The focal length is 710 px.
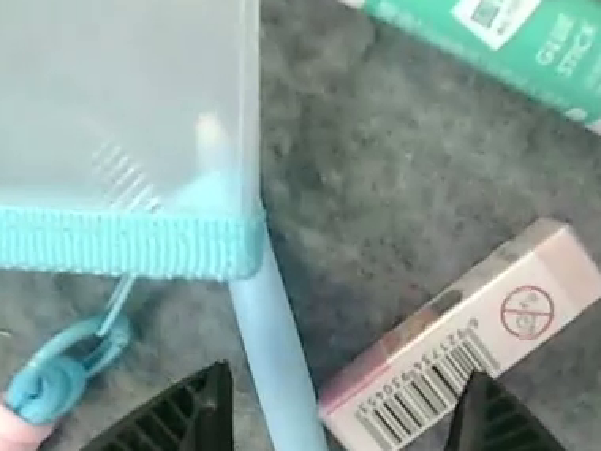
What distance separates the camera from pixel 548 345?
0.496 feet

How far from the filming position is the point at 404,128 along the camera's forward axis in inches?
5.79

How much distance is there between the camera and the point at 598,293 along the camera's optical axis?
135mm

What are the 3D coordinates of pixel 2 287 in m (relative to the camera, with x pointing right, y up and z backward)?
(-0.062, -0.013, -0.148)

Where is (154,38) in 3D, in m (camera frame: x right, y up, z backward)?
(-0.029, 0.037, -0.144)

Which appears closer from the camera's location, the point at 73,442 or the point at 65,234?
the point at 65,234

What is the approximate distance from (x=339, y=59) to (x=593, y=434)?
0.097 meters

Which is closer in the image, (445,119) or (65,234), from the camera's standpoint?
(65,234)

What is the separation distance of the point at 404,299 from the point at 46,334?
7.6cm

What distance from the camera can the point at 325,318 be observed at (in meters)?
0.150

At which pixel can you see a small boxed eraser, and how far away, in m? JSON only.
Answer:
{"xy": [464, 345], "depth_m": 0.136}

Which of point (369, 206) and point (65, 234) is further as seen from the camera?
point (369, 206)

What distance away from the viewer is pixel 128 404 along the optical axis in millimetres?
151

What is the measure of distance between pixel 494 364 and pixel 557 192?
1.54 inches

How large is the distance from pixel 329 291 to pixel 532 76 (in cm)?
5.7

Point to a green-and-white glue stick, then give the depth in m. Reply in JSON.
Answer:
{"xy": [484, 16], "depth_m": 0.131}

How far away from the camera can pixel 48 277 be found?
0.148 meters

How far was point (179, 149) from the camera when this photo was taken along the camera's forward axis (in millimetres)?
145

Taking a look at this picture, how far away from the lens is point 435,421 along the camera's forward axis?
152 millimetres
